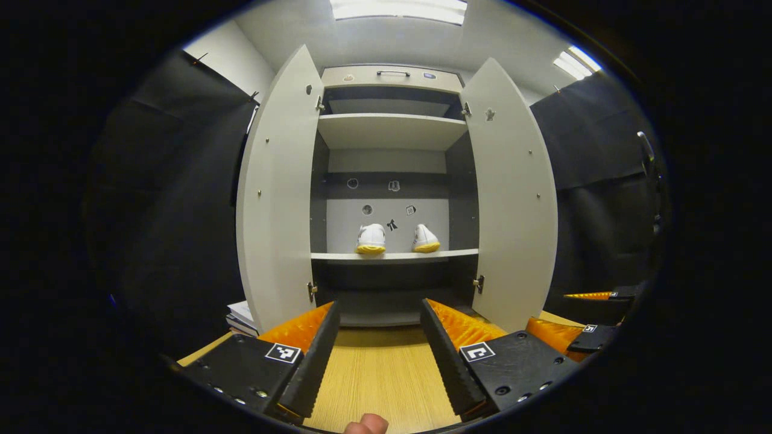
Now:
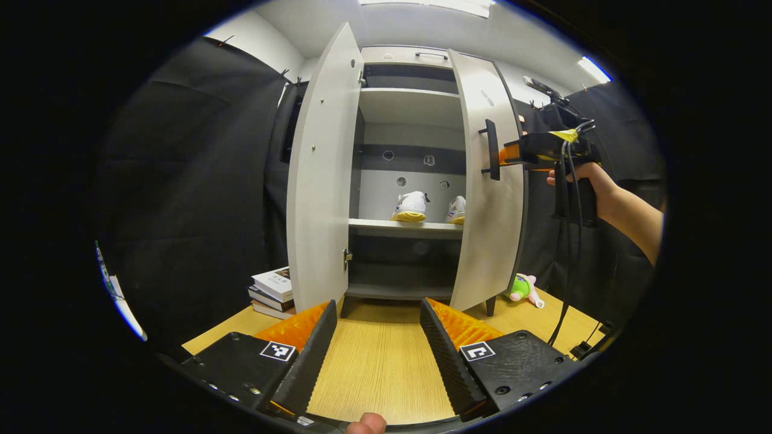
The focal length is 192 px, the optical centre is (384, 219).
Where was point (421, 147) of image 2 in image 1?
[385, 173]
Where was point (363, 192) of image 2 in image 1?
[330, 223]
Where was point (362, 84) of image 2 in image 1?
[321, 111]
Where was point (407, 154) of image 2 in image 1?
[371, 180]
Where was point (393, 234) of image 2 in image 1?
[362, 263]
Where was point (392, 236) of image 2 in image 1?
[362, 264]
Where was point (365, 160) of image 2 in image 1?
[330, 190]
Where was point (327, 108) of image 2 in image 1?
[276, 144]
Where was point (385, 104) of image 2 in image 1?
[346, 130]
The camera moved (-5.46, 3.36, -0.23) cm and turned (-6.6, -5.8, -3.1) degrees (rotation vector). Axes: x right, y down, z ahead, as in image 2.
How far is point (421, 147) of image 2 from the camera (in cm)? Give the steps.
Same point in image 1: (385, 173)
Lens distortion: too large to triangulate
Depth ~ 70.1 cm
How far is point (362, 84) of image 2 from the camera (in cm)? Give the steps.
Same point in image 1: (321, 111)
Lens distortion: too large to triangulate
Depth ~ 48.5 cm
